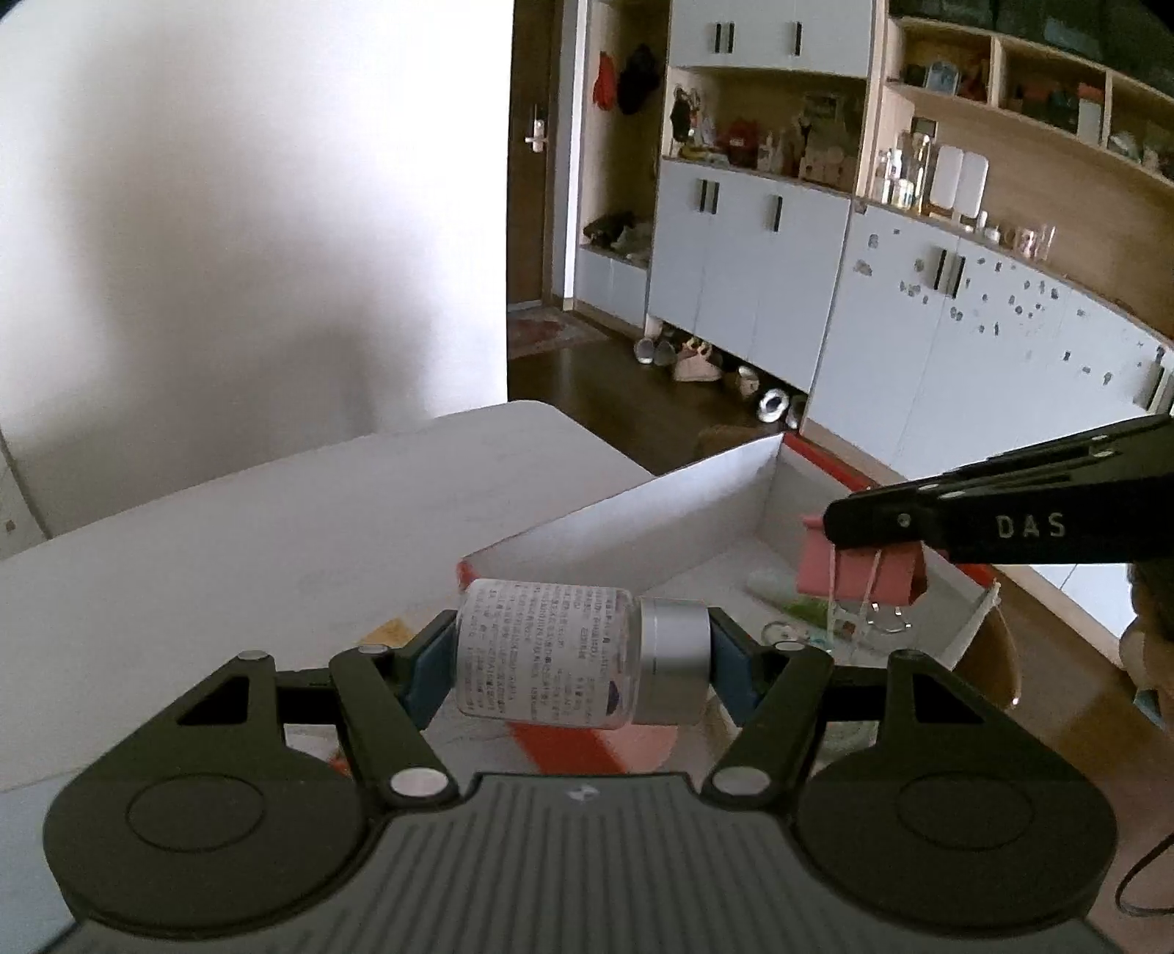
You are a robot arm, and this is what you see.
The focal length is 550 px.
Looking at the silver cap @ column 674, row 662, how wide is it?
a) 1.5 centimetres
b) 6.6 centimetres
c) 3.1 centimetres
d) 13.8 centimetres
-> a) 1.5 centimetres
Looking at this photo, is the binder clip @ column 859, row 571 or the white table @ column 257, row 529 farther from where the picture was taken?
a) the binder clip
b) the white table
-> b) the white table
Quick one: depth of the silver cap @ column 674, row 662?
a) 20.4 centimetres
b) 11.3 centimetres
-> b) 11.3 centimetres
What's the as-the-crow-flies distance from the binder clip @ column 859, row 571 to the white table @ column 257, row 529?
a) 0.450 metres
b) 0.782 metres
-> a) 0.450 metres
